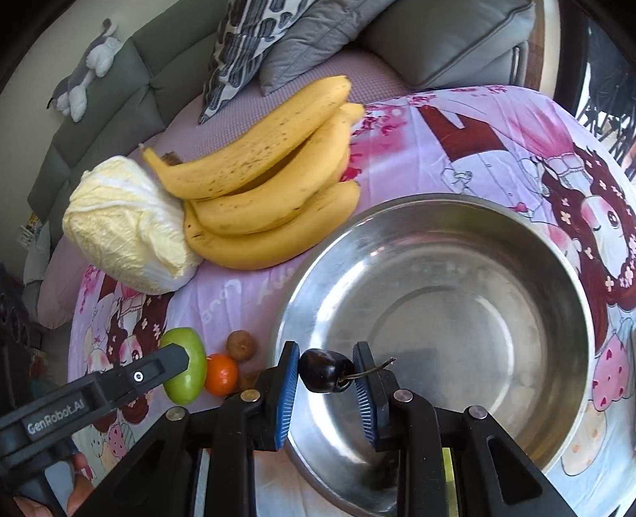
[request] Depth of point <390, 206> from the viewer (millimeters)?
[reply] 174
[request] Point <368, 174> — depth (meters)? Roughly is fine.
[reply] 0.24
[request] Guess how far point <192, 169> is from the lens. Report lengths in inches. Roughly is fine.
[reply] 7
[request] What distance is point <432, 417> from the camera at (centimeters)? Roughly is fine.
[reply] 6
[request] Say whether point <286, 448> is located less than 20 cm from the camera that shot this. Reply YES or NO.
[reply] YES.
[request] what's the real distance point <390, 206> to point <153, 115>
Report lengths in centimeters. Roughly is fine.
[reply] 106
